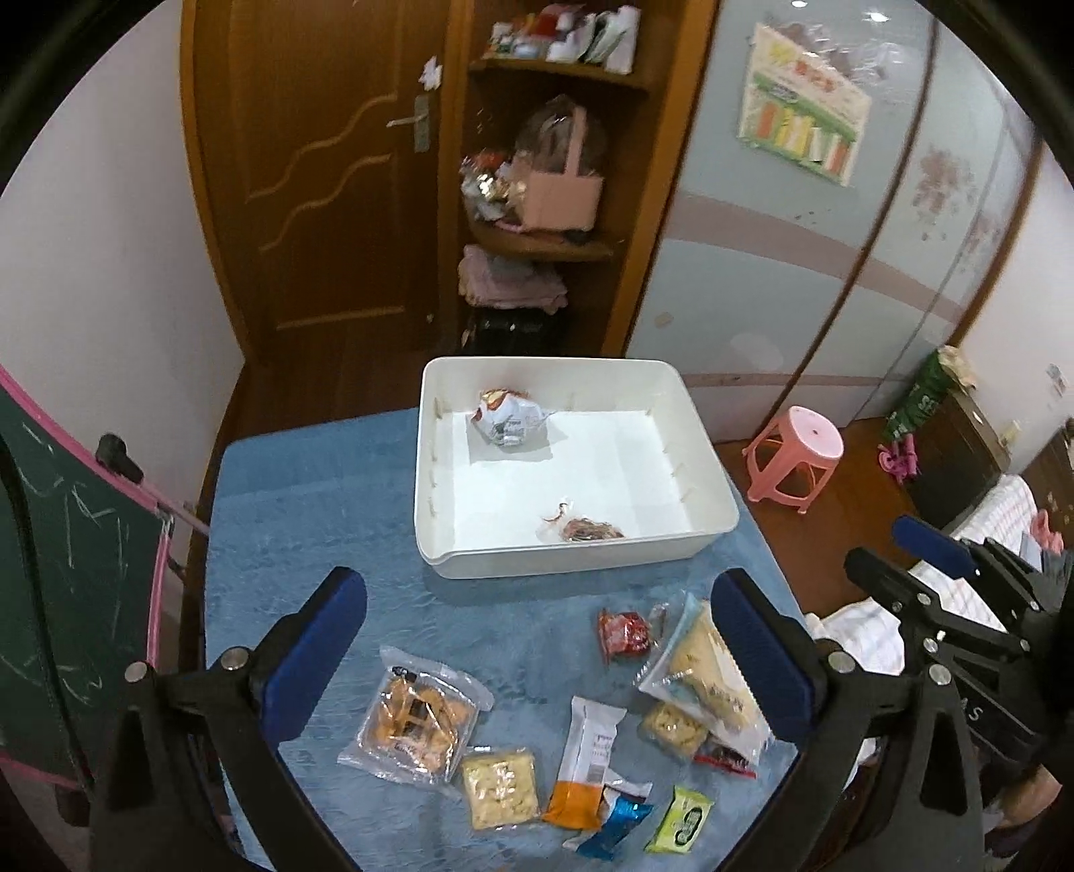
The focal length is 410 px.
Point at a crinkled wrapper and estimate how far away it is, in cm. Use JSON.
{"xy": [507, 420], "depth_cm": 46.2}
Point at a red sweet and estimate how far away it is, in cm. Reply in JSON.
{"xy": [625, 634], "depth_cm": 35.4}
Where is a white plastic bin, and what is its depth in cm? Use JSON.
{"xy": [712, 510], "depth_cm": 41.6}
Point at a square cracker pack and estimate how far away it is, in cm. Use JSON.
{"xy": [501, 789], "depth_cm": 25.8}
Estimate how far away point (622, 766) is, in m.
0.298
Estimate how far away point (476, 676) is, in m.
0.343
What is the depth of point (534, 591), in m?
0.402
